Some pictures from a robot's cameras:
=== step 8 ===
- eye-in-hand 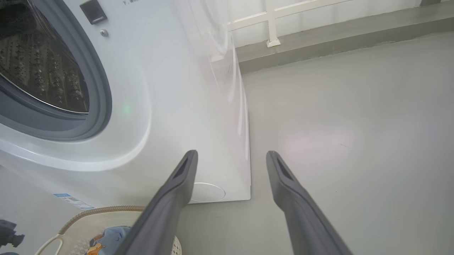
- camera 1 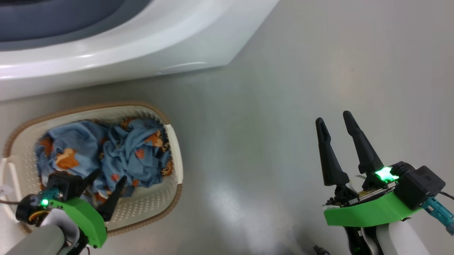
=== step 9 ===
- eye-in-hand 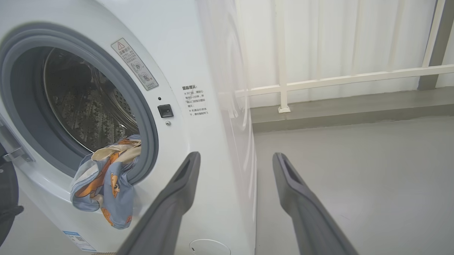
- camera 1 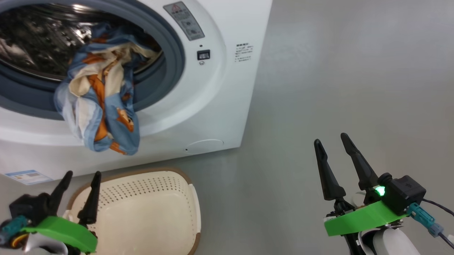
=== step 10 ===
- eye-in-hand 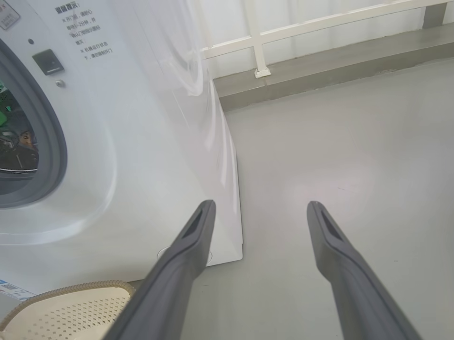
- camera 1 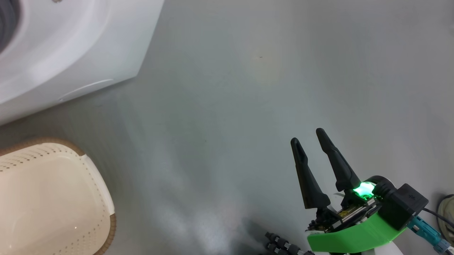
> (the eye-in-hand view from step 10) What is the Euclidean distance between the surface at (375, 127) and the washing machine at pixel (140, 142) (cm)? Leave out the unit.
64.7
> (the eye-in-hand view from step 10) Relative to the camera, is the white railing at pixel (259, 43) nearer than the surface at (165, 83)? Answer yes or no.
No.
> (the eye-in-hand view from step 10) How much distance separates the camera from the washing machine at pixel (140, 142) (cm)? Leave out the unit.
27.0
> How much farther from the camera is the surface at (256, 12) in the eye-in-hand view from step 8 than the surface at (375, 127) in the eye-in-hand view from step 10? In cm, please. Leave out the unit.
10.3
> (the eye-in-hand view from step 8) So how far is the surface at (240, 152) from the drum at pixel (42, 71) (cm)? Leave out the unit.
52.6
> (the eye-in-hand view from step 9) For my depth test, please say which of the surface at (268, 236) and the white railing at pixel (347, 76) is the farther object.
white railing at pixel (347, 76)
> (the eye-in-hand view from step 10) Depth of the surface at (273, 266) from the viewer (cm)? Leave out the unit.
46.1
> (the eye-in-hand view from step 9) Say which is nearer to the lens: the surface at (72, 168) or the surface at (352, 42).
surface at (72, 168)
